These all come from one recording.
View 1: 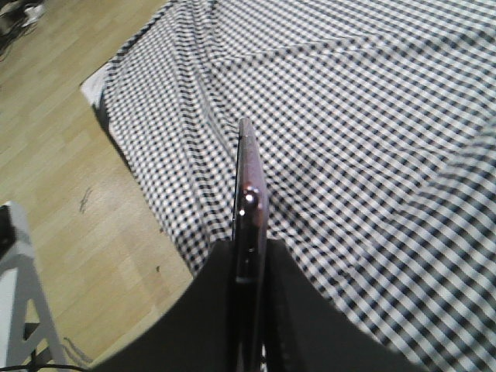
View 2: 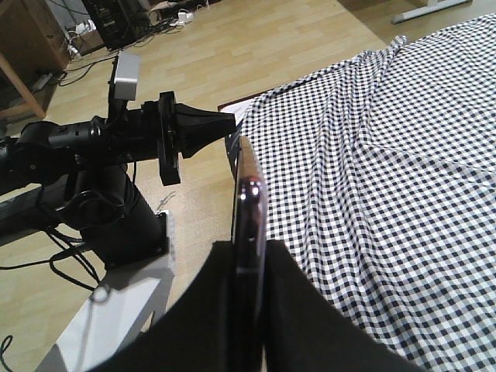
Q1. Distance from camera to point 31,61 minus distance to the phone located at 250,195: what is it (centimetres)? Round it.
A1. ~312 cm.

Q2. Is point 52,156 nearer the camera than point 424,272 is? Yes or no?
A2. Yes.

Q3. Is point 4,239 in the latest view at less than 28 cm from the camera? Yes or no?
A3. No.

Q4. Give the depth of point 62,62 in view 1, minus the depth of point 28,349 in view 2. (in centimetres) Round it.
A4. 119 cm.

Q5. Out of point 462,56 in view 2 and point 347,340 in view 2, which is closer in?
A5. Point 347,340 in view 2.

